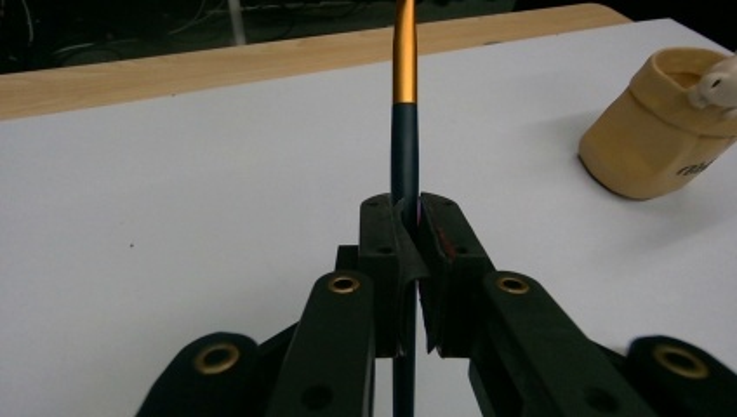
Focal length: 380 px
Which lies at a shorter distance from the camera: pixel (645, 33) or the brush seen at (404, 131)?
Between pixel (645, 33) and the brush seen at (404, 131), the one closer to the camera is the brush seen at (404, 131).
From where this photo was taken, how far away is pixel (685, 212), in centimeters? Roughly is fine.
The distance between the lens and pixel (685, 212) is 26 cm.
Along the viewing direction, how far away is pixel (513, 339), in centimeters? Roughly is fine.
From the viewpoint of this photo, pixel (513, 339) is 6 cm away.
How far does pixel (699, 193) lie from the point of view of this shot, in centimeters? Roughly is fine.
Looking through the camera, pixel (699, 193) is about 28 cm away.
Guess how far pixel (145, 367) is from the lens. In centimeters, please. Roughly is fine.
The estimated depth of pixel (145, 367) from the camera is 16 cm.
